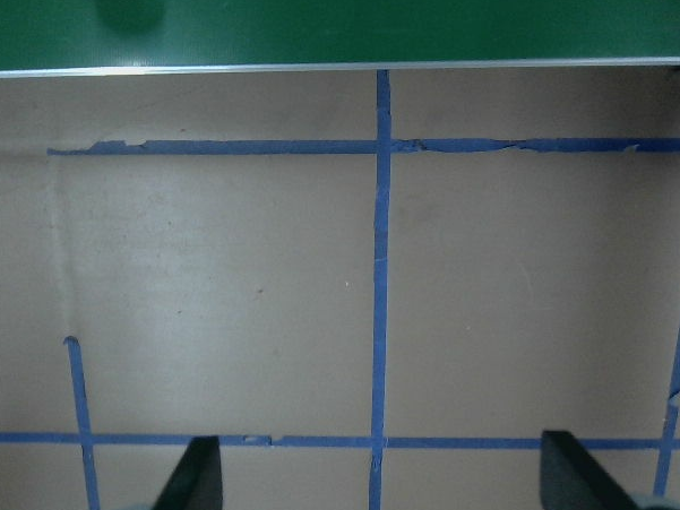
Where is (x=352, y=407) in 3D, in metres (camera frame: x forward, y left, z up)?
(0.430, -0.010, -0.126)

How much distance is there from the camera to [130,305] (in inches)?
16.39

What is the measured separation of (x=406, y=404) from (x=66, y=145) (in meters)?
0.331

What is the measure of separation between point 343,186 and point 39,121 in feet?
0.753

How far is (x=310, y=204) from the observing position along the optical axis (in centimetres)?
39.3

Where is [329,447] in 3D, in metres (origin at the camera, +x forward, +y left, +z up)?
(0.439, 0.009, -0.161)

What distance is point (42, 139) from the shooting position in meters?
0.388

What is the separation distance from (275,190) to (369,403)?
0.188 meters

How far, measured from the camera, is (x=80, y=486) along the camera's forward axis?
0.455 m

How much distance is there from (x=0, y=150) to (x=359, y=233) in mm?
276

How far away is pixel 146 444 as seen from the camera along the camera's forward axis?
0.444m

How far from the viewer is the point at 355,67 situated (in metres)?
0.303

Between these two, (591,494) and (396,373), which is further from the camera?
(396,373)

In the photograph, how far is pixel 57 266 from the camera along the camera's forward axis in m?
0.410

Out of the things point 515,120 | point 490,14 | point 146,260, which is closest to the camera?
point 490,14

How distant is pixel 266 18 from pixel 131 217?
0.616ft

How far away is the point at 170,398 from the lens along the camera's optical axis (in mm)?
433

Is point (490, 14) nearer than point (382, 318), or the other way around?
point (490, 14)

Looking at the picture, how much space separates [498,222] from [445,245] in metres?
0.043

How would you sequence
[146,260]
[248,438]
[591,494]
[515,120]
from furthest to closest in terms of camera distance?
[248,438], [146,260], [515,120], [591,494]

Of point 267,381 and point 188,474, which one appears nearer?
point 188,474

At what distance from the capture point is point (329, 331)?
1.366 ft

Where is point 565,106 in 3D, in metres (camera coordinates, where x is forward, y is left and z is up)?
(0.372, -0.161, 0.106)
